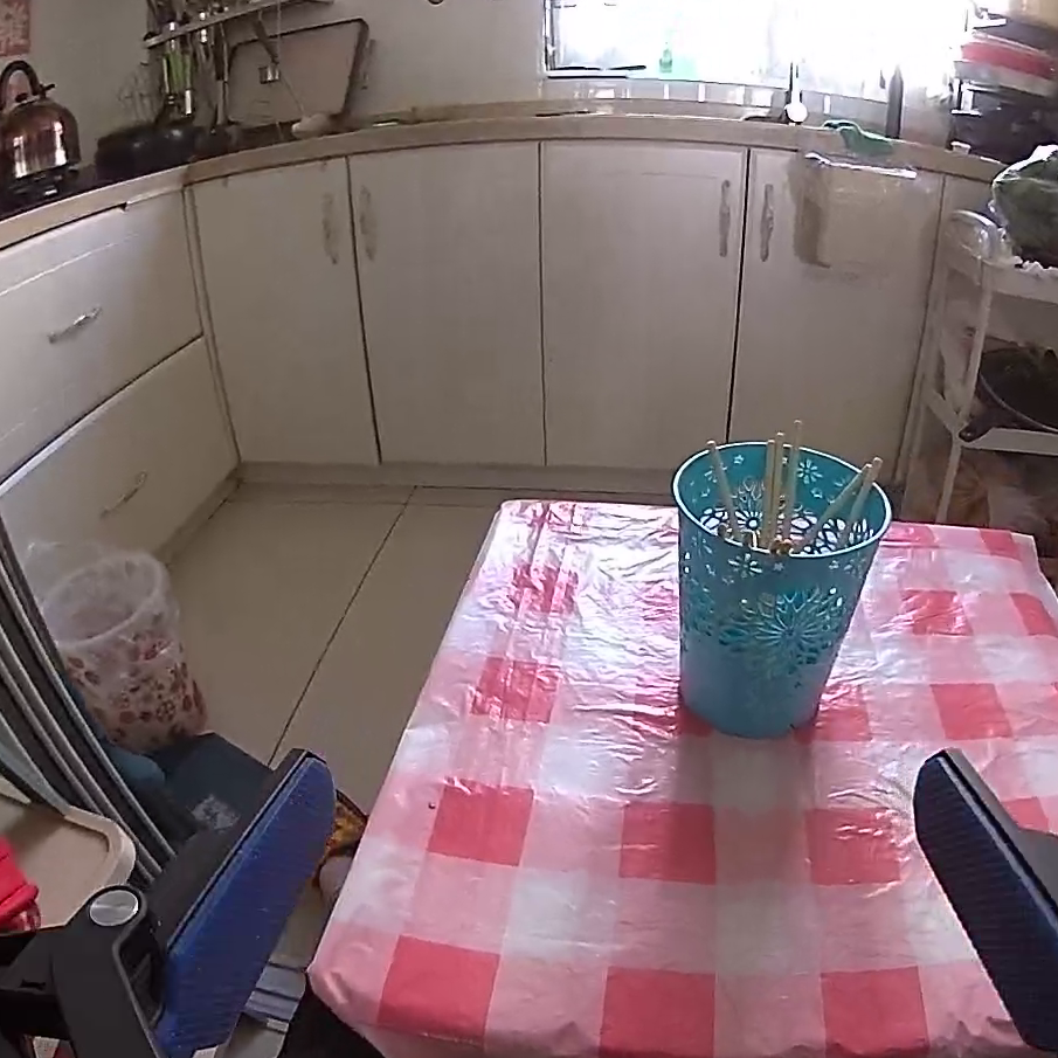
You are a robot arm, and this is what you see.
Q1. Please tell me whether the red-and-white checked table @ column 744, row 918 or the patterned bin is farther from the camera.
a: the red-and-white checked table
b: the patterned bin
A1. b

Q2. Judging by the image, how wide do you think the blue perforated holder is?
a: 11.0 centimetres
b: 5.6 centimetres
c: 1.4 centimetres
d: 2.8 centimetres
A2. a

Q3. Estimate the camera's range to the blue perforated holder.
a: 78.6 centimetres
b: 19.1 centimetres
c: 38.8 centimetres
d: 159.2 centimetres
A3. c

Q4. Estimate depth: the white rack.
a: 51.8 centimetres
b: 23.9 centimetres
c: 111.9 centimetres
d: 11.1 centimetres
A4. c

